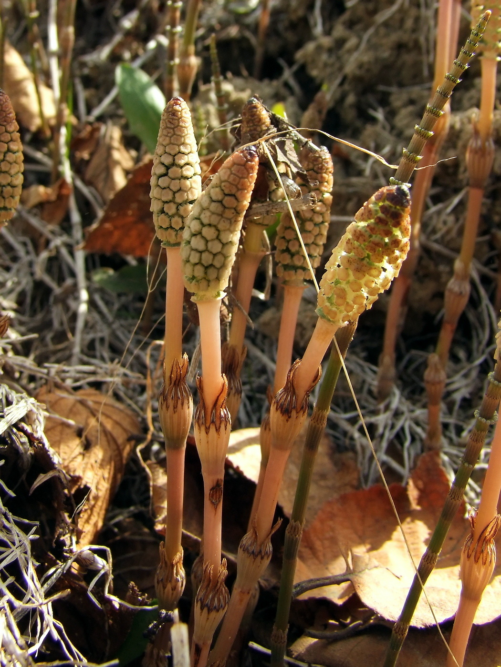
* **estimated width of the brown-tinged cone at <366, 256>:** 1.3 centimeters
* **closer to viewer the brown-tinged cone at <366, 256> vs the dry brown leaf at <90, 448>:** the brown-tinged cone
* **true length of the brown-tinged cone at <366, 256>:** 3.0 centimeters
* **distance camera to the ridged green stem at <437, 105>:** 19.6 centimeters
